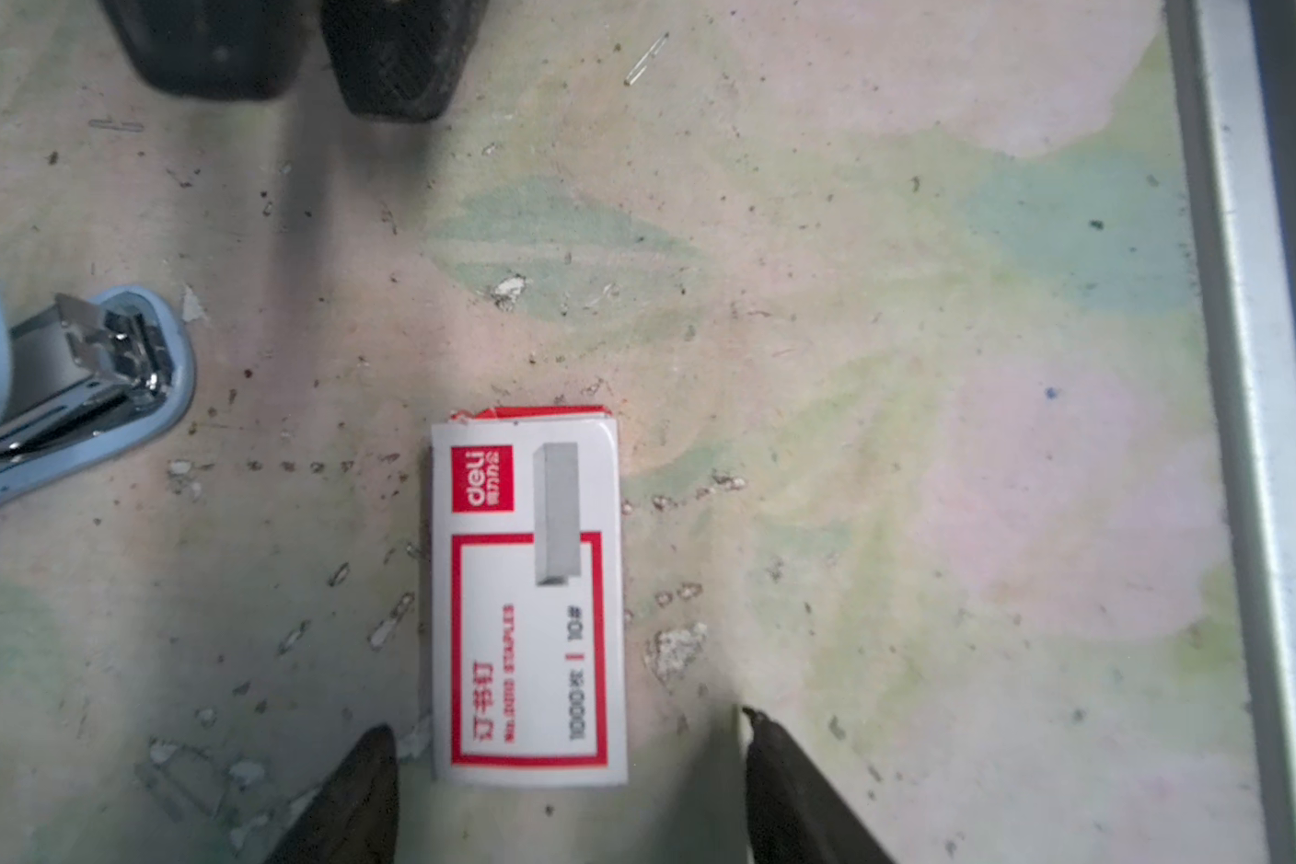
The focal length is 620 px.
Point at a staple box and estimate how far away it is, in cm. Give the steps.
Location: (529, 603)
Endpoints: (432, 601), (622, 594)
Size in the image = sqrt((622 - 432)^2 + (601 - 594)^2) = 190 px
Actual size: about 3.0 cm
Depth = focal length * actual size / size in the image = 620 * 3.0 / 190 = 9.8 cm
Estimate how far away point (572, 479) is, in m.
0.099
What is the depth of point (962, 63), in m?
0.115
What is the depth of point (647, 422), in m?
0.111
